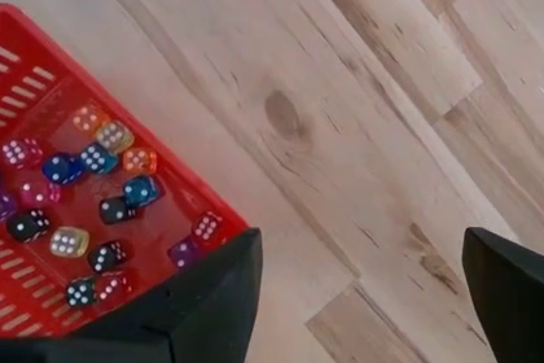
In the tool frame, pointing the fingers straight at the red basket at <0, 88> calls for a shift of 174 millimeters to the left and 21 millimeters up.
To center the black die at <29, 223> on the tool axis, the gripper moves 168 millimeters to the left and 47 millimeters down.
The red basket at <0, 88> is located 207 millimeters from the end effector's fingertips.
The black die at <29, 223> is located 200 millimeters from the end effector's fingertips.
